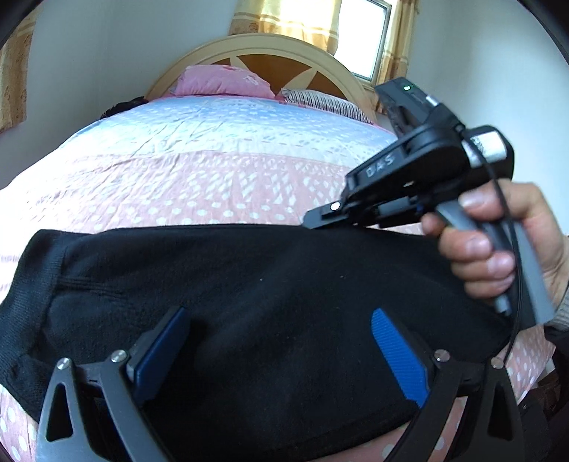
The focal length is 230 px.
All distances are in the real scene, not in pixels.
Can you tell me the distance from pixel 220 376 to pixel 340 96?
2004mm

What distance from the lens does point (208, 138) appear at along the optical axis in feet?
1.27

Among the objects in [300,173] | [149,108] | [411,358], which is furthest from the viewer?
[149,108]

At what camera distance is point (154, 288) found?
11.5 centimetres

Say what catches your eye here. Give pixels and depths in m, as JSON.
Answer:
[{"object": "pants", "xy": [271, 295], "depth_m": 0.127}, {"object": "headboard", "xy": [271, 49], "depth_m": 1.315}, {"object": "bed", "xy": [211, 169], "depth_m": 0.282}]

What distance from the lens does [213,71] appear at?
1.07m

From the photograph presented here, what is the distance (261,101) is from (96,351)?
1.22m

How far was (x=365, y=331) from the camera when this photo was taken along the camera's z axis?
0.12m

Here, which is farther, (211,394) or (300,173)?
(300,173)

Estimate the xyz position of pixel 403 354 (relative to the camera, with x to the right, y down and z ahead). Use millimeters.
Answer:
(49, 49, 73)

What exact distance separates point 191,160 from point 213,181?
0.247 ft

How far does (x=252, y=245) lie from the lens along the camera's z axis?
6.15 inches

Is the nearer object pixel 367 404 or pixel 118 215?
pixel 367 404

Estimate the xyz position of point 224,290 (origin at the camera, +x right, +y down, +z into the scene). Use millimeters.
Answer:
(-35, 35, 127)

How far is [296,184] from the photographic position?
287mm

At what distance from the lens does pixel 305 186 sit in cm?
28.8

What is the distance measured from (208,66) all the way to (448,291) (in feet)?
5.09

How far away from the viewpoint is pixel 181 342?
0.298 feet
